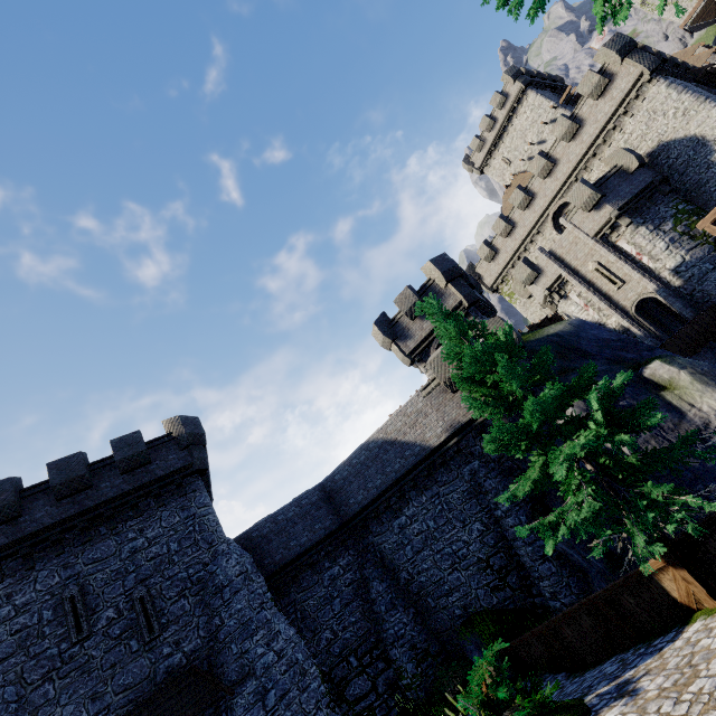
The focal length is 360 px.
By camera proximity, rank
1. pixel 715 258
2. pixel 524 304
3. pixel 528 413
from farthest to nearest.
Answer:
pixel 524 304, pixel 715 258, pixel 528 413

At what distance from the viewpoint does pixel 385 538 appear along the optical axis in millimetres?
18906

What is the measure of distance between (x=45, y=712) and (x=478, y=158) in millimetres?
59726

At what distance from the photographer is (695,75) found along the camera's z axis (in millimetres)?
27828

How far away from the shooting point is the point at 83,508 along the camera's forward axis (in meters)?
16.1

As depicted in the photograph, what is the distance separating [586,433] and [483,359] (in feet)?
10.8

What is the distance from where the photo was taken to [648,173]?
24516 mm

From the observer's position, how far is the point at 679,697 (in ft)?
16.9

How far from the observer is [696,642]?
6.42m

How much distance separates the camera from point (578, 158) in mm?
29000

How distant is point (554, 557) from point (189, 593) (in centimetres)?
1515

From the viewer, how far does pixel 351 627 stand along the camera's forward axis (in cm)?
1783

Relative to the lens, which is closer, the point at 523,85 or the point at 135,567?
the point at 135,567

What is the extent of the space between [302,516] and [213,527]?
15.4 feet

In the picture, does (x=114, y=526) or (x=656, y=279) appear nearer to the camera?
(x=114, y=526)

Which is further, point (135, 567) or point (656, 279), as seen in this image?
point (656, 279)

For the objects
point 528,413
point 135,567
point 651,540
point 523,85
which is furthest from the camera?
point 523,85

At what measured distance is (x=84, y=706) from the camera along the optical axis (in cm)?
1293

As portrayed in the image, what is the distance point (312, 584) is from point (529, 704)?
13.8m

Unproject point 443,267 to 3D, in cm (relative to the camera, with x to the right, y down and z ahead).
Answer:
(509, -535, 2128)

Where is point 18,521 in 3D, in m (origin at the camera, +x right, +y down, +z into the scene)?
(-14.47, 6.99, 15.26)

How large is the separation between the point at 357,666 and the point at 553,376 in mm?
16468

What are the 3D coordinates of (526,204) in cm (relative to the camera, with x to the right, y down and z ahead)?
(1555, -1421, 3306)
